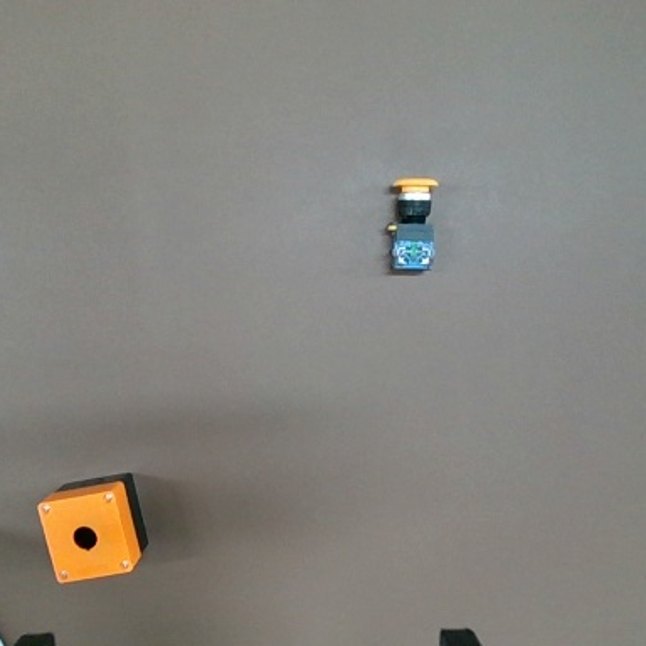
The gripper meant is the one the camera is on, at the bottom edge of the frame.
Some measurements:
**Question:** From fingertips to the orange box at pixel (91, 520), what's the distance? (Unit: m) Digits only.
**Answer:** 0.448

